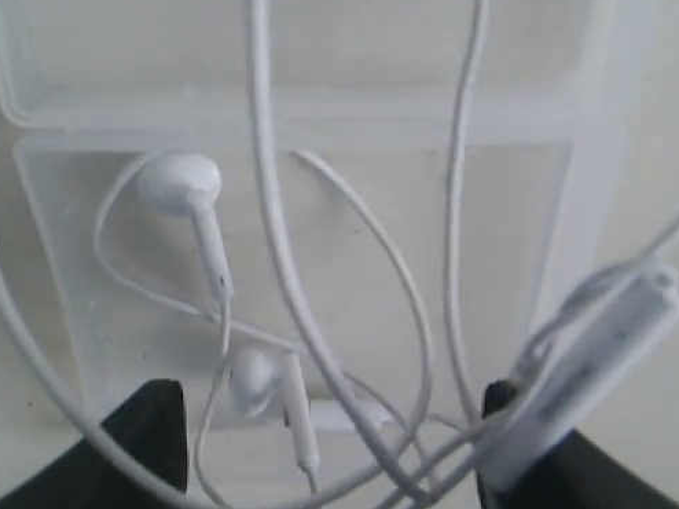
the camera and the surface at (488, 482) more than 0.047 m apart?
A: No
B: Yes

B

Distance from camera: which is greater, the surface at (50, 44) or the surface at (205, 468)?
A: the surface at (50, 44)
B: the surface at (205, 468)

B

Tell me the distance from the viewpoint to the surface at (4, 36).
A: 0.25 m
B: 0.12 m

B

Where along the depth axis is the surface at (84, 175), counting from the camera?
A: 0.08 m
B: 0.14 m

B

